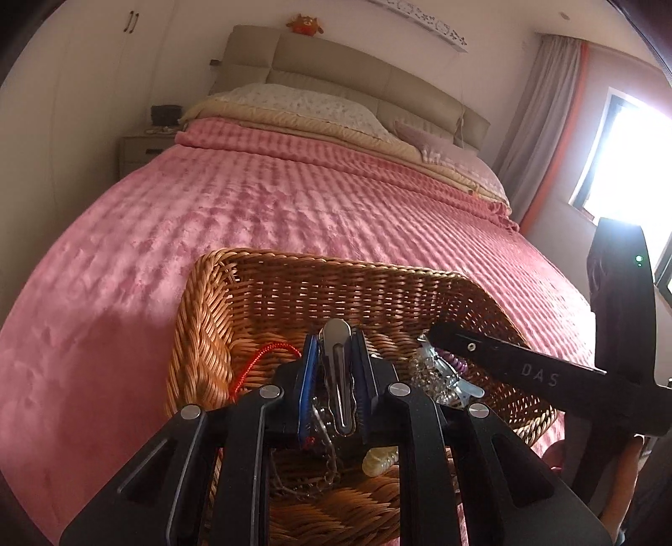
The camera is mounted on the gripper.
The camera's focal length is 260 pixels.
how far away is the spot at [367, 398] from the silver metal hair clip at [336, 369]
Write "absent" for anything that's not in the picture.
~3.7 cm
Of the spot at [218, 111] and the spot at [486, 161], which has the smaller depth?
the spot at [218, 111]
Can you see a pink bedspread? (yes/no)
yes
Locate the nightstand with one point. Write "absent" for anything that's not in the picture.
[143, 147]
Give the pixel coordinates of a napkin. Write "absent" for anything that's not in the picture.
absent
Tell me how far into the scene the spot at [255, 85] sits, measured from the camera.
~84.8 cm
